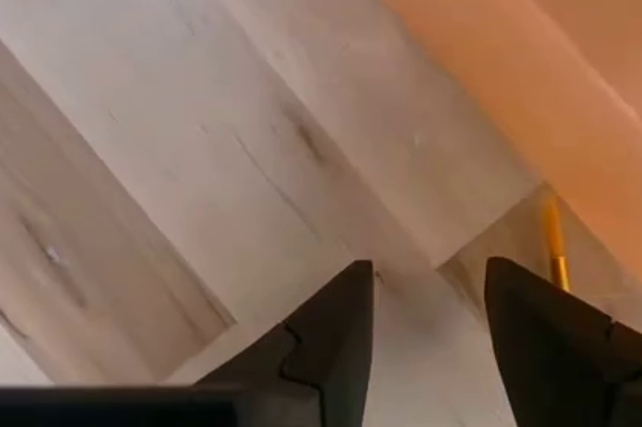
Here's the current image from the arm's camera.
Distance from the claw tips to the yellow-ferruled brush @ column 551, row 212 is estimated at 3.0 cm.
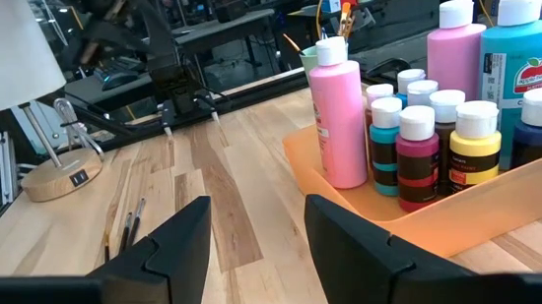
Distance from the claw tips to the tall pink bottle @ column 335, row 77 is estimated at 23.4 cm.
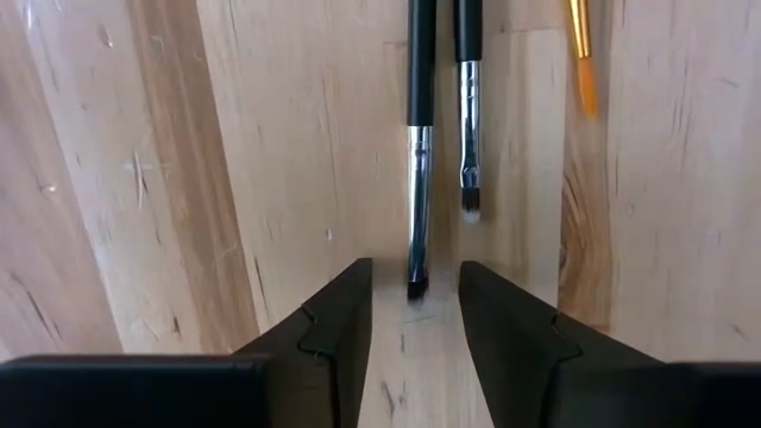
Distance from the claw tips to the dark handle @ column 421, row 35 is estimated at 6.4 cm.
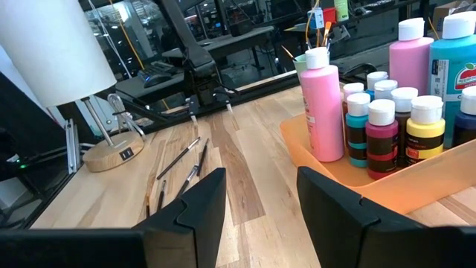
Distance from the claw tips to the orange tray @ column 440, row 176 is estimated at 22.7 cm.
